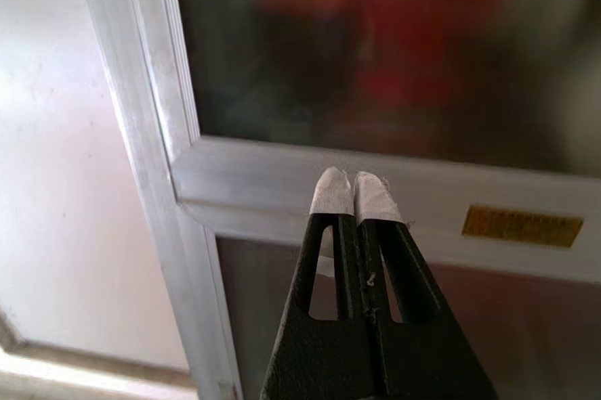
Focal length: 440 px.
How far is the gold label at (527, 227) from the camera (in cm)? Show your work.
Real span ≈ 8.8 cm
Opposite edges: (465, 220), (578, 233)
Apparent span = √((578 − 465)² + (233 − 220)²) = 114 px
Distance = focal length × real span ÷ apparent span = 440 × 8.8 ÷ 114 = 34.0 cm
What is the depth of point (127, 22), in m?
0.32
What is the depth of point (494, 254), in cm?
38.0
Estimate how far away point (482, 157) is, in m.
0.33
